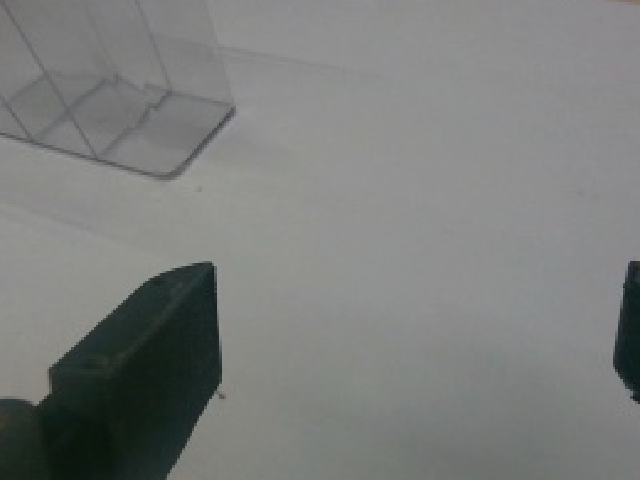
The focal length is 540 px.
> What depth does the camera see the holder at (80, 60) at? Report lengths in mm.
212 mm from the camera.
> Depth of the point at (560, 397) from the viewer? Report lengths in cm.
16.0 cm or so.
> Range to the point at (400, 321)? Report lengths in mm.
I'd say 187 mm.
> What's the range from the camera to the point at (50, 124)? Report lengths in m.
Close to 0.254 m.
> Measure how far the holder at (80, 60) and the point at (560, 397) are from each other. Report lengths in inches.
About 8.2 in.
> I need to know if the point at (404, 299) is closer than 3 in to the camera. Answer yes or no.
no
